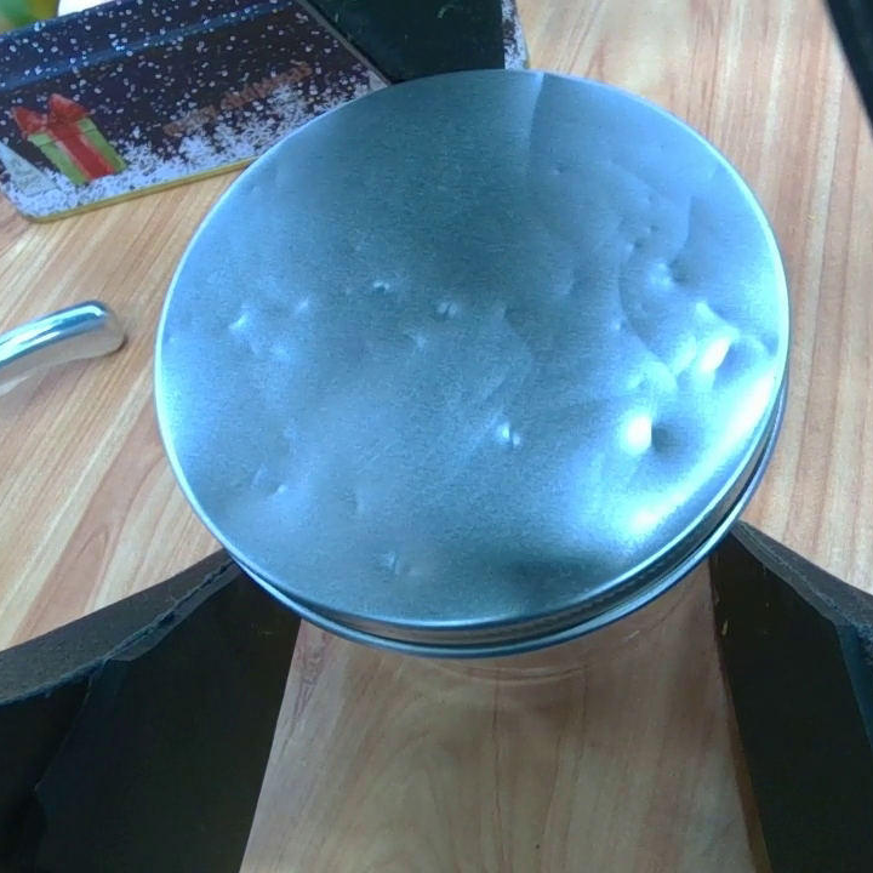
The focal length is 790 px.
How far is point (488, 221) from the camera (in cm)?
10.0
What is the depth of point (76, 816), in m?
0.071
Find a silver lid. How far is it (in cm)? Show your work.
Location: (472, 335)
Endpoints: (157, 362), (785, 362)
Size in the image = 785 - 157 = 628 px
True size ~ 7.8 cm
Distance from the camera = focal length * true size / size in the image = 790 * 7.8 / 628 = 9.8 cm
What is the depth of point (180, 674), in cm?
9.1
